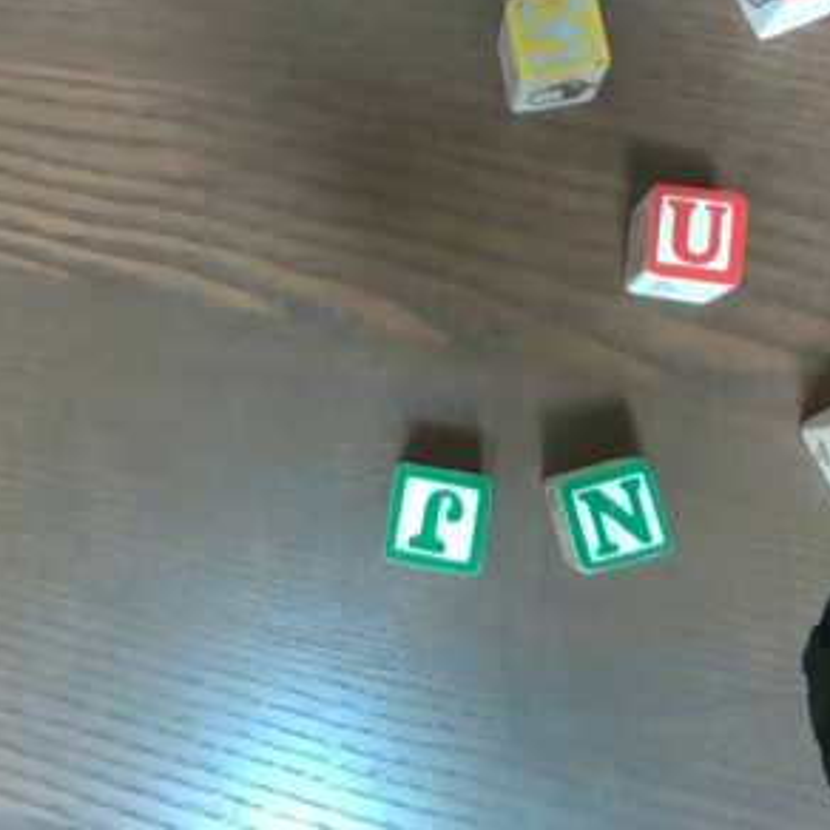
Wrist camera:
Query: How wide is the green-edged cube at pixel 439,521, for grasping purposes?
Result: I'd put it at 3.1 centimetres.
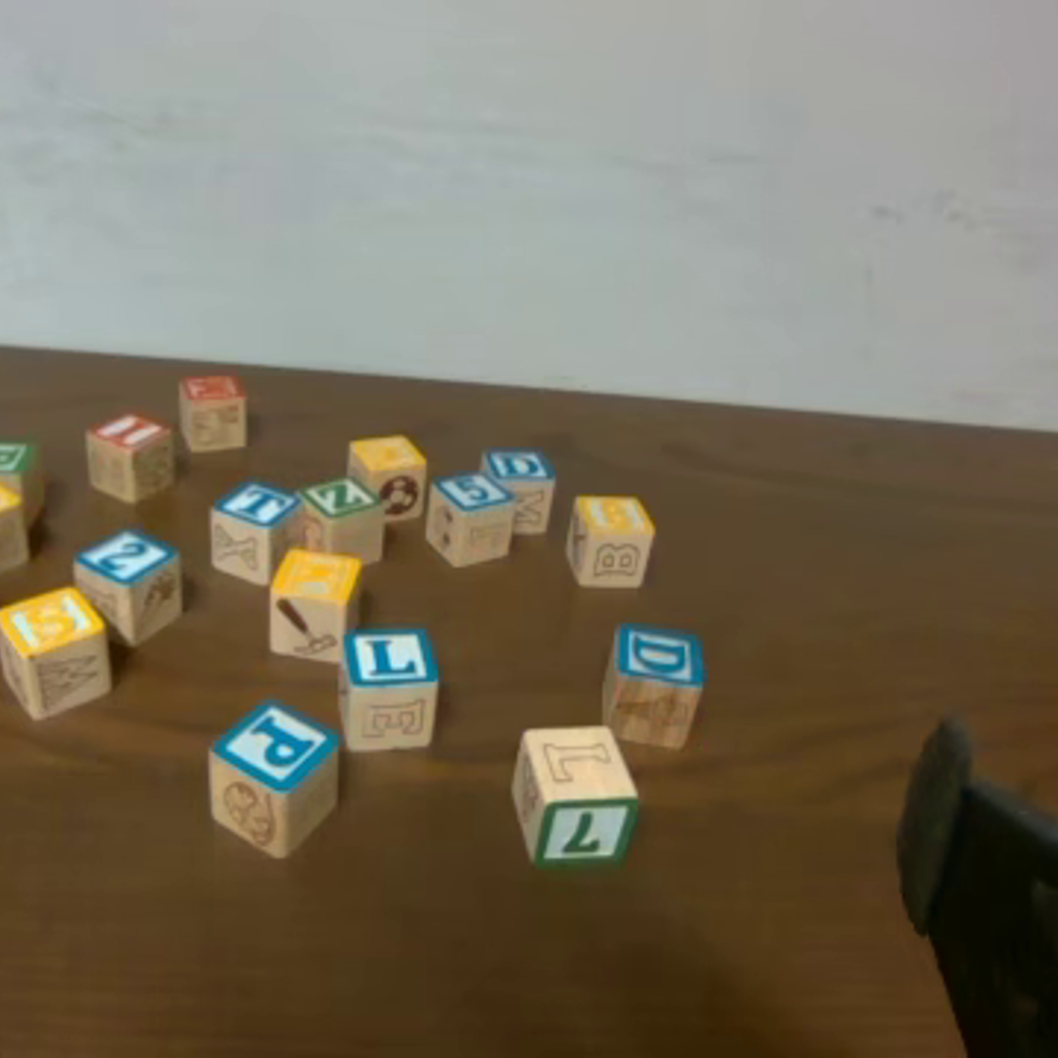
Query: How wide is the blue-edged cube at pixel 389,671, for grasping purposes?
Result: I'd put it at 3.3 centimetres.
